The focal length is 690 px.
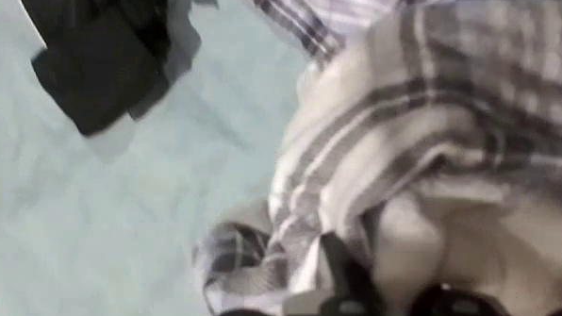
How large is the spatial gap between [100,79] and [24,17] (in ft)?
0.534

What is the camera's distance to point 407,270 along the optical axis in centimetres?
14.4

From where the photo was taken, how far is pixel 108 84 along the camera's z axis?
0.499 metres

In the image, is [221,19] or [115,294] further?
[115,294]

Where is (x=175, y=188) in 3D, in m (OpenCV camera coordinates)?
(-0.090, 0.026, 0.585)

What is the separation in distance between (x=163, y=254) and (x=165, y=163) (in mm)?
86

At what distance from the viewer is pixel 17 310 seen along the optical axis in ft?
2.371

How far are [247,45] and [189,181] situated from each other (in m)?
0.128

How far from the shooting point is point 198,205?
1.896 feet

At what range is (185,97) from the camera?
558mm

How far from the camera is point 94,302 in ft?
2.186

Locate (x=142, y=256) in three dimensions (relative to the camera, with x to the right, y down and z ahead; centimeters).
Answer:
(-12.7, 9.0, 62.3)

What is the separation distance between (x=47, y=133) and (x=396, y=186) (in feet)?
1.783

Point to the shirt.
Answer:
(519, 92)

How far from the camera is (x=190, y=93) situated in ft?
1.822

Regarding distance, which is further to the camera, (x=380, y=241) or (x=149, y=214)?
(x=149, y=214)

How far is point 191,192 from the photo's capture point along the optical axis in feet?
1.895
